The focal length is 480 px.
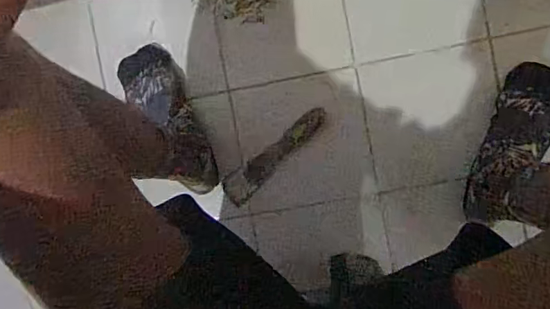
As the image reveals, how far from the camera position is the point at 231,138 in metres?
0.754

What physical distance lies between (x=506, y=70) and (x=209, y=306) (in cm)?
54.5

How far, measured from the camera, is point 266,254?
0.755m

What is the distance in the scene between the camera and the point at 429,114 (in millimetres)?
752

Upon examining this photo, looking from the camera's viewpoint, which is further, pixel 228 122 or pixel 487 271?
pixel 228 122

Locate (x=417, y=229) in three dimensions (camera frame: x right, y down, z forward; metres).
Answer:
(0.216, 0.114, 0.726)

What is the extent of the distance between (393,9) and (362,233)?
35.6cm

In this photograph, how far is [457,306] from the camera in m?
0.442

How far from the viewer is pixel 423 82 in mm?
760

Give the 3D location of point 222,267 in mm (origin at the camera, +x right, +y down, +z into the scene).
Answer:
(-58, 124, 524)

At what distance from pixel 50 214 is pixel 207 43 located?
1.498 ft

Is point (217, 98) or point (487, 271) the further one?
point (217, 98)

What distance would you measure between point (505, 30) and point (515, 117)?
14.0 cm

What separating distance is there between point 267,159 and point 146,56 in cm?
25.1

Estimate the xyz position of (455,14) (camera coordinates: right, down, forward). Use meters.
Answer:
(0.277, -0.215, 0.734)

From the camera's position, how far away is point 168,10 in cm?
76.9

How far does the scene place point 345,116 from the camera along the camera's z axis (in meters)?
0.744

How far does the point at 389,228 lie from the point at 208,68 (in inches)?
15.02

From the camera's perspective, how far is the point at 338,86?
0.746 meters

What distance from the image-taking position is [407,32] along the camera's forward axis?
760 millimetres
